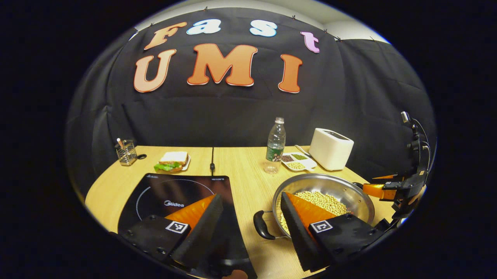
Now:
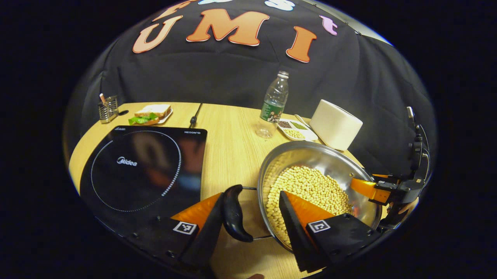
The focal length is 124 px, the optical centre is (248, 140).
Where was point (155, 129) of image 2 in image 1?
[185, 178]
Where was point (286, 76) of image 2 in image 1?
[282, 122]
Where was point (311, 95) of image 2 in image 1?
[307, 124]
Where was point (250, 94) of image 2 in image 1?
[253, 134]
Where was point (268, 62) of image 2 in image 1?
[264, 100]
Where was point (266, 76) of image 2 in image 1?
[264, 114]
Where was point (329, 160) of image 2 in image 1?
[326, 183]
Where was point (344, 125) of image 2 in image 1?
[338, 148]
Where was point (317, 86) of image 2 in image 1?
[311, 112]
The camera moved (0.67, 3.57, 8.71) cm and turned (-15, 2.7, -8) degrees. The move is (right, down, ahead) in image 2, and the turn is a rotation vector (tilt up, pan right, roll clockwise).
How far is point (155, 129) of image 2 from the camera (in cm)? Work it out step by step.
In image 1: (185, 178)
Lens distortion: too large to triangulate
Depth: about 22.0 cm
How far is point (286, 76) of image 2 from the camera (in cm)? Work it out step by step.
In image 1: (282, 122)
Lens distortion: too large to triangulate
Depth: about 25.4 cm
